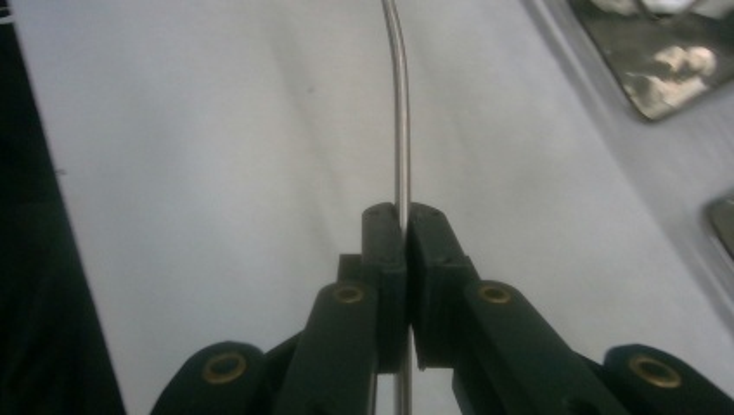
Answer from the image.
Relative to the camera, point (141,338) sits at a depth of 142 millimeters.
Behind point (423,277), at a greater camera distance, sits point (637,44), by 98 millimeters.
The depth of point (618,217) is 176 millimeters.
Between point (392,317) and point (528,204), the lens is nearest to point (392,317).
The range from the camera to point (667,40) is 176 millimeters.
